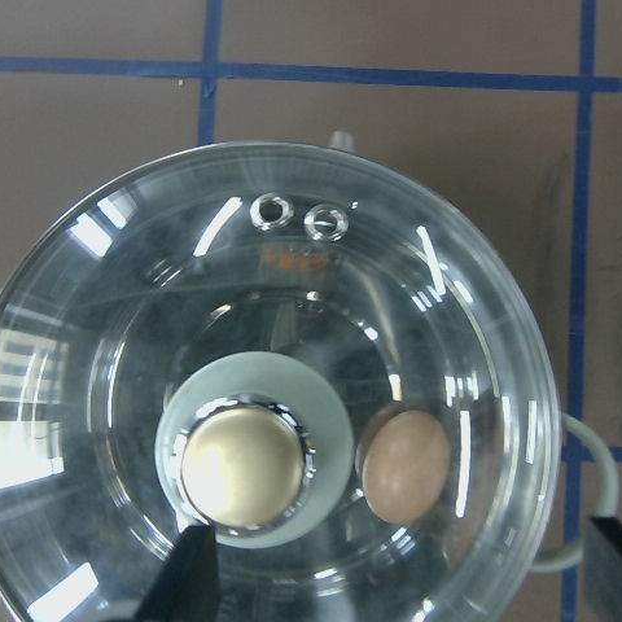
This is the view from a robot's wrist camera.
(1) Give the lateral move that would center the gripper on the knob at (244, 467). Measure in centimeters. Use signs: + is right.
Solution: -4
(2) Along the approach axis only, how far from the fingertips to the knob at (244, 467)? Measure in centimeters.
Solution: 2
